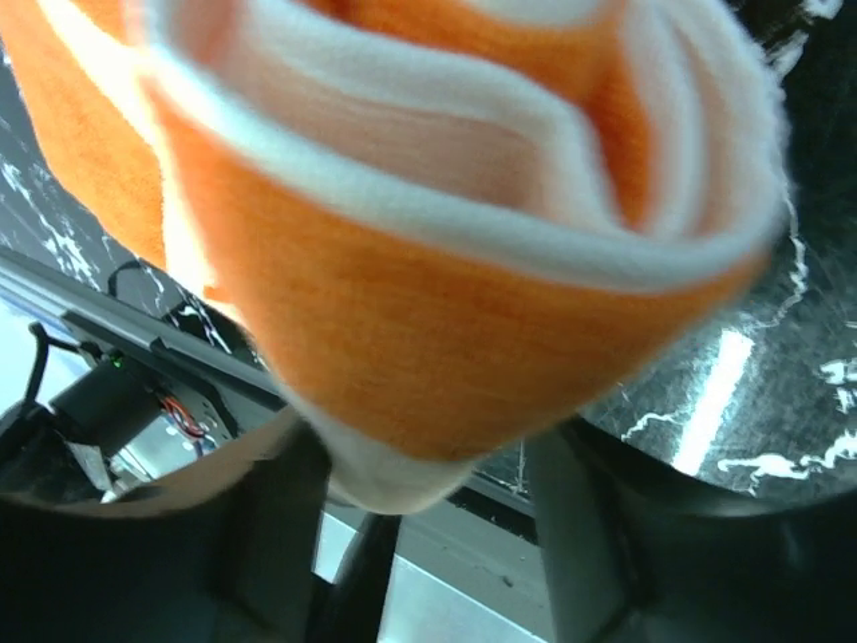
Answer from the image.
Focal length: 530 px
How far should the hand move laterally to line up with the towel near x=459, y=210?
0.005 metres to the right.
